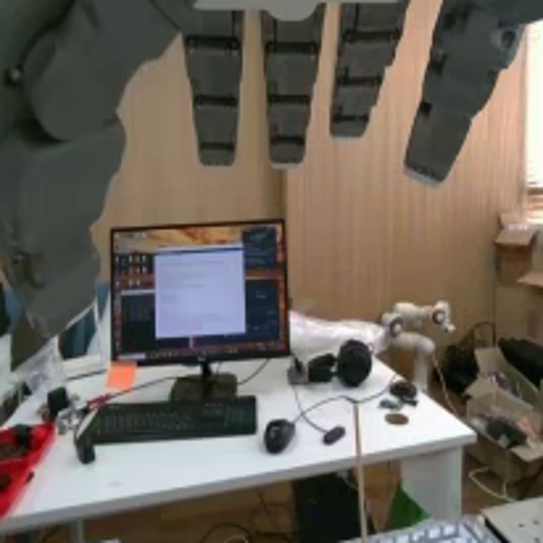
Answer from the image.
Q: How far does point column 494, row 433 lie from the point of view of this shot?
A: roughly 1.99 metres
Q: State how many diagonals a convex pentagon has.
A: A convex pentagon has five diagonals.
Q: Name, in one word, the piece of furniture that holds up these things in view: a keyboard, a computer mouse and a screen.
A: Desk
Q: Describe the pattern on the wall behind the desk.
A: The wall has a light brown wood-grain pattern running vertically.
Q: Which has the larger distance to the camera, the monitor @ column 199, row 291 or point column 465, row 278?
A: point column 465, row 278
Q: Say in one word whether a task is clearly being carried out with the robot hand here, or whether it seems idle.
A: Idle
